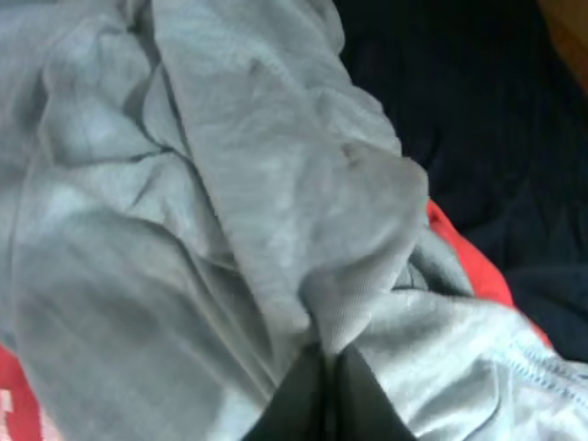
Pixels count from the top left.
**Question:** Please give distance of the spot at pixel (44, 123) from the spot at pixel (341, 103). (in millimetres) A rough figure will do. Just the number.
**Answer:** 109

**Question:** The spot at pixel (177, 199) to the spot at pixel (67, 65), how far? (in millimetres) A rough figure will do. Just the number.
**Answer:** 69

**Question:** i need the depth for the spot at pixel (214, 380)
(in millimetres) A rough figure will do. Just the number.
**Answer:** 124

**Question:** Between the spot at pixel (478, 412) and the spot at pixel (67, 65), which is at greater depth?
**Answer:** spot at pixel (67, 65)

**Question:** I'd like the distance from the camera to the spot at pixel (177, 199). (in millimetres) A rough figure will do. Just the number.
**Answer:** 139

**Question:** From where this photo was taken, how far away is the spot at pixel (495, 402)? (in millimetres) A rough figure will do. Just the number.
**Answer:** 136

